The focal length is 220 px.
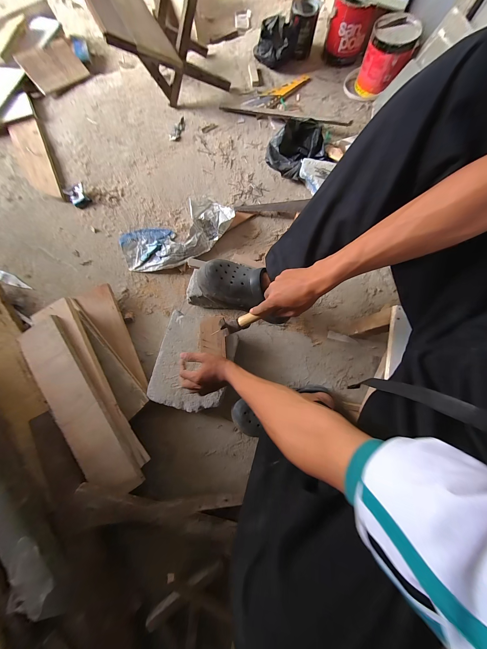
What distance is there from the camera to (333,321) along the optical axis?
0.70 meters

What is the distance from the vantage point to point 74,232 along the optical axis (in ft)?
2.46

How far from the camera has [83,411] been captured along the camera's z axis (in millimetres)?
543

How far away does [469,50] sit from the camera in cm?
23.1

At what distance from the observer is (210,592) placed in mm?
504

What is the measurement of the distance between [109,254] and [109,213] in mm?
147

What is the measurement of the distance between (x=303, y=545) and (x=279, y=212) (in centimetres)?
81.4

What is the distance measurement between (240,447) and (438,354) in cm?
51.0

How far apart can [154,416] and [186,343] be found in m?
0.23

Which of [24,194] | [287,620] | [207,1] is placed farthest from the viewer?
[207,1]

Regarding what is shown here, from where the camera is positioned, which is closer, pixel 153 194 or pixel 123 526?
pixel 123 526

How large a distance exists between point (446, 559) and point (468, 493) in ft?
0.13

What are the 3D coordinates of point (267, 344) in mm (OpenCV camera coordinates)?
(73, 61, 677)

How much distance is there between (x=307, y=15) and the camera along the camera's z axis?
2.704 ft

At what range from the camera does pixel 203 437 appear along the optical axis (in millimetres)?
622

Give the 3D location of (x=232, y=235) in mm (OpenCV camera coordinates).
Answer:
(-38, -306, 768)

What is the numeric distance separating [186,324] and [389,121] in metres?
0.55

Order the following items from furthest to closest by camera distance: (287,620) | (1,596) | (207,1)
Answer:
(207,1) → (1,596) → (287,620)

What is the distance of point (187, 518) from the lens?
0.51 meters

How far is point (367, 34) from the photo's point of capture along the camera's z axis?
2.739 ft

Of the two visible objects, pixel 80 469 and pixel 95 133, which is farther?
pixel 95 133

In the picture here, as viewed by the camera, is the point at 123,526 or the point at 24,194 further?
the point at 24,194

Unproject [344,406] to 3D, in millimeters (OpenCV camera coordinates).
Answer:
(280, 228, 621)
